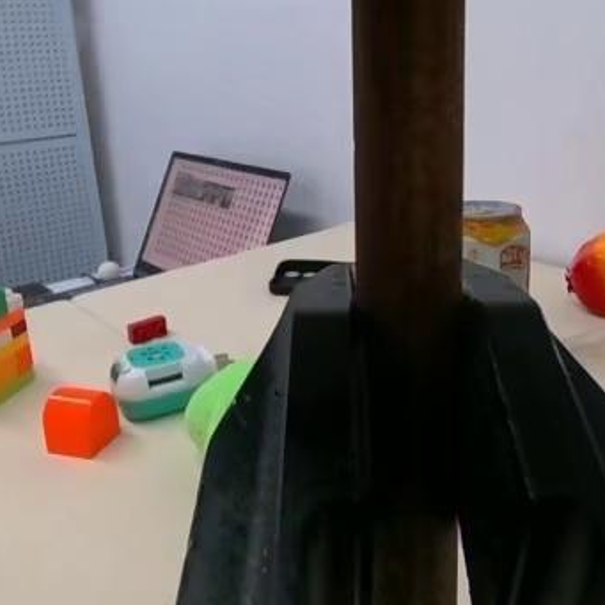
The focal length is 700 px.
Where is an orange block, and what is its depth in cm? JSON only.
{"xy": [80, 416], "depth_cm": 42.4}
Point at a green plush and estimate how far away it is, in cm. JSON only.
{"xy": [199, 416], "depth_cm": 38.9}
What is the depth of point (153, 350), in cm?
49.0
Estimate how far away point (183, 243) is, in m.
1.219
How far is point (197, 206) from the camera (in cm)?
120.7
